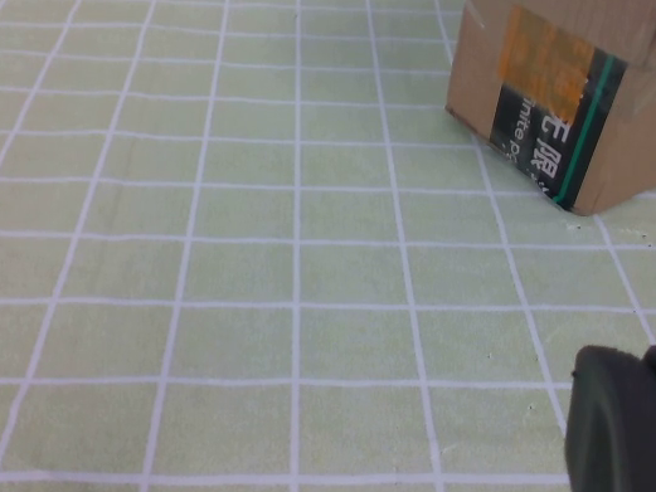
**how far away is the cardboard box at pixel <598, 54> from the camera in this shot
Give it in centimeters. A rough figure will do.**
Depth: 35 cm.

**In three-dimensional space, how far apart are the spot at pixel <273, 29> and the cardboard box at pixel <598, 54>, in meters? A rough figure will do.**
I get 0.27 m.

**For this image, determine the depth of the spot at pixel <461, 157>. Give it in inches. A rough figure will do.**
Around 17 in.

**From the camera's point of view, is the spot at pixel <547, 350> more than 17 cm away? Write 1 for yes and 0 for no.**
1

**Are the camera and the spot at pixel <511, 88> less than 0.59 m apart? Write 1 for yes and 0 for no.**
1

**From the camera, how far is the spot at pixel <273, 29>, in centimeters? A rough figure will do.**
Approximately 55 cm.

